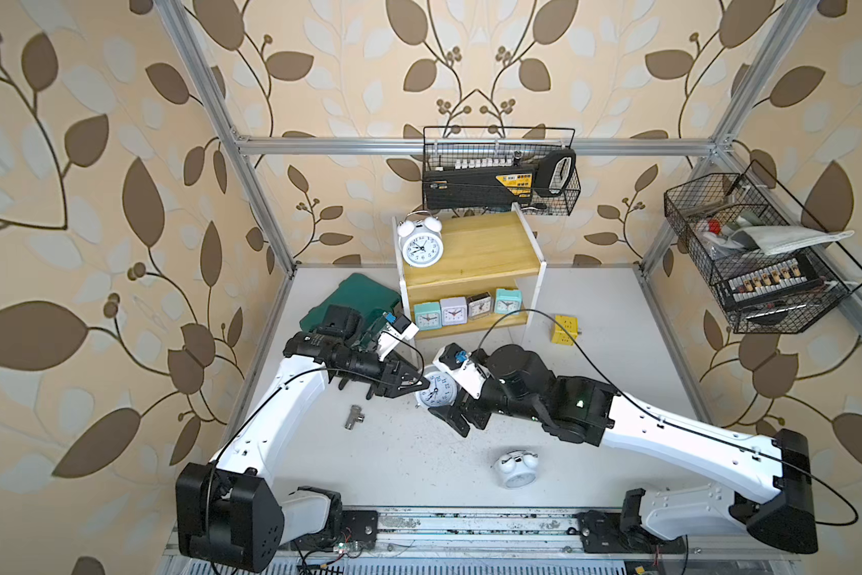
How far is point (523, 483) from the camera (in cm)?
79.3
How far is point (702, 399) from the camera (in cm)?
98.5
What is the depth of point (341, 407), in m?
0.942
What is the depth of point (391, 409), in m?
0.924
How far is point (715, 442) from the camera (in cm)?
43.6
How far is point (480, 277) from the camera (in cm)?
75.0
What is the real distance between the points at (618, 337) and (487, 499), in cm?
57.0
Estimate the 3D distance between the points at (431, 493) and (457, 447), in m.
0.111
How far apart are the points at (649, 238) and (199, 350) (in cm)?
126.5
